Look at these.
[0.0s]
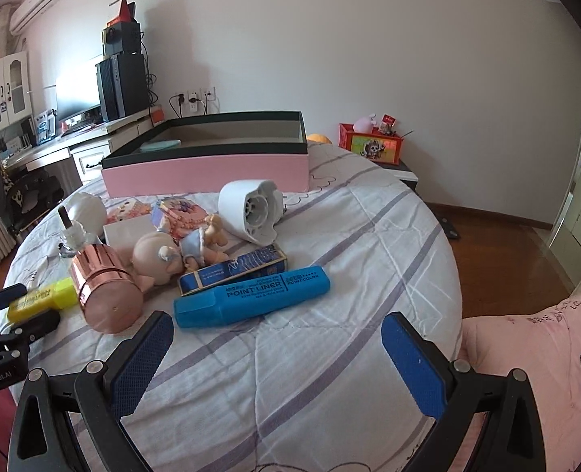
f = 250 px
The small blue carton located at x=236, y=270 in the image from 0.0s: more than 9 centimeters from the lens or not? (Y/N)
Y

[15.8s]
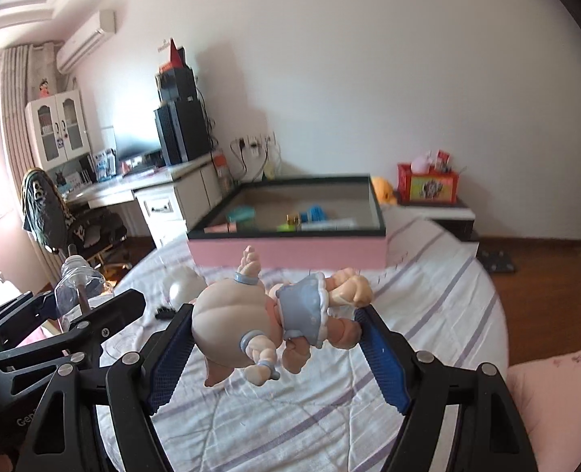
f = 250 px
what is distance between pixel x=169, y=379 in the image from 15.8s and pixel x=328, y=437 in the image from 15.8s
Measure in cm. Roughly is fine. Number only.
14

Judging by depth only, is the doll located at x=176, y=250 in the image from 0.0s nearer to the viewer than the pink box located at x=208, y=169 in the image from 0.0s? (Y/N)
Y

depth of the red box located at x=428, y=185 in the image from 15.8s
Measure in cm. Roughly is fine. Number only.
117

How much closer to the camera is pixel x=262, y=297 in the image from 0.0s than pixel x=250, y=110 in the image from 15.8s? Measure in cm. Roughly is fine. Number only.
123

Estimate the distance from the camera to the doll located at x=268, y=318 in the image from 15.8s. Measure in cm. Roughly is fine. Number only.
10

